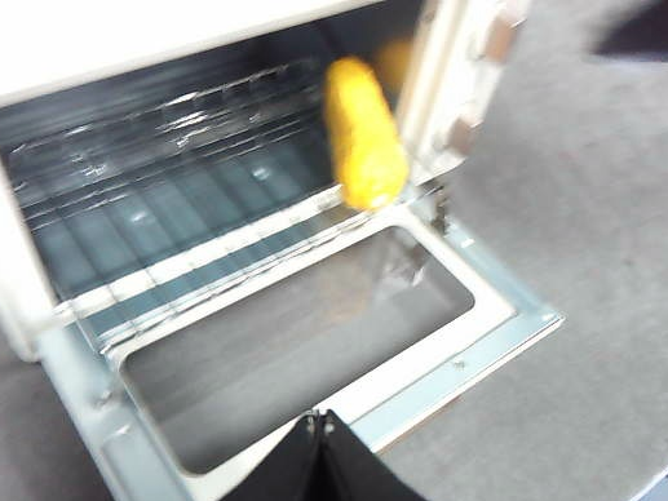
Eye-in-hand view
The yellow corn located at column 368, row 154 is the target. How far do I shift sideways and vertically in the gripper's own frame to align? right 3.1 cm; up 3.2 cm
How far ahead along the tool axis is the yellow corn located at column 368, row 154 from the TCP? 29.2 cm
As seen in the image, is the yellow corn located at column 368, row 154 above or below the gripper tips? above
